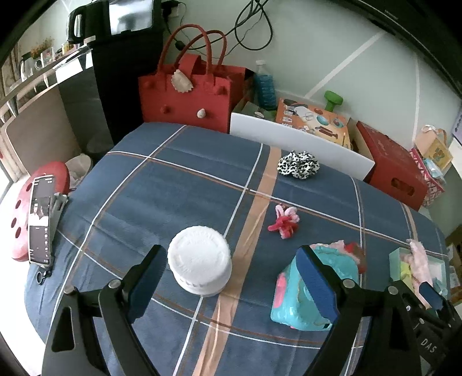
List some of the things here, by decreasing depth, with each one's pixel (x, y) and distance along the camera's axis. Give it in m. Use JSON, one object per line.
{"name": "blue liquid bottle", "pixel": [267, 97], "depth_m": 0.557}
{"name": "green dumbbell", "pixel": [333, 99], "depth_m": 0.477}
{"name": "red felt handbag", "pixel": [208, 105], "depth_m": 0.414}
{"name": "white box", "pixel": [331, 154], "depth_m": 0.386}
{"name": "black white spotted scrunchie", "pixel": [303, 165], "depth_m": 0.320}
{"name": "white round container", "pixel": [199, 258], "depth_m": 0.131}

